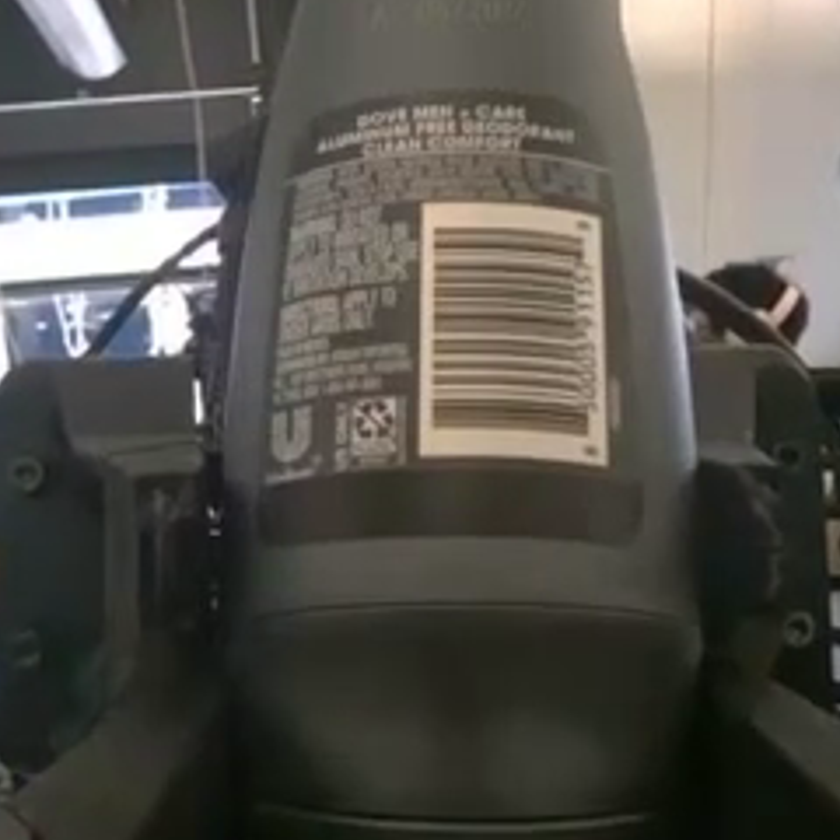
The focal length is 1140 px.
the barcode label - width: 0.016 metres
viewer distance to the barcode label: 0.096 metres
